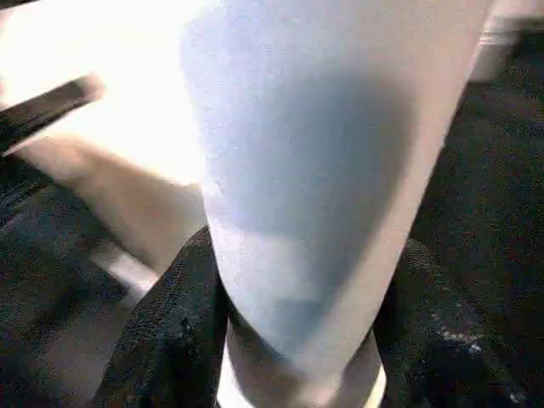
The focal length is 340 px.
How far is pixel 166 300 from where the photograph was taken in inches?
2.76

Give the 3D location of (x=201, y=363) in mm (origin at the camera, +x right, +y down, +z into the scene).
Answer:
(-15, 33, 69)

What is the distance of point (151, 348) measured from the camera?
2.37 inches

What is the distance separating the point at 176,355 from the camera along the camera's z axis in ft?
0.21

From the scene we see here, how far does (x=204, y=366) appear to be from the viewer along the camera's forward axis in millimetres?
69

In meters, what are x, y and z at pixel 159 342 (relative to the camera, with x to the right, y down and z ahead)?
(-0.021, 0.025, 0.061)

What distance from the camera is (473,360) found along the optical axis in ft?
0.19

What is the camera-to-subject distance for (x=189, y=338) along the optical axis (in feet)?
0.22

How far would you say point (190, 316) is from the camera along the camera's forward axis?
69 millimetres

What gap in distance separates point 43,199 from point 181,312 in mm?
182

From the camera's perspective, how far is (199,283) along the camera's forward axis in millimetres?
76

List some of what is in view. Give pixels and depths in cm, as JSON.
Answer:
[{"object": "leg", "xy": [314, 169], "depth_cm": 5.3}]
